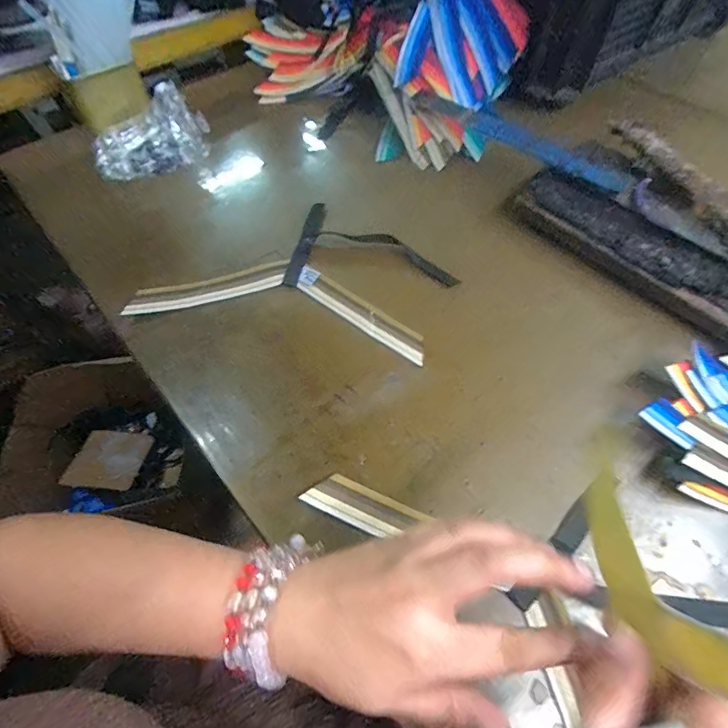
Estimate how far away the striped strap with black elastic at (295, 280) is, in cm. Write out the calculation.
Edge pixels: (125, 305), (425, 356)
Actual size: about 35.2 cm
Apparent size = sqrt((425 - 125)^2 + (356 - 305)^2) = 304 px
Focal length: about 420 px
Distance = focal length * actual size / apparent size = 420 * 35.2 / 304 = 48.6 cm
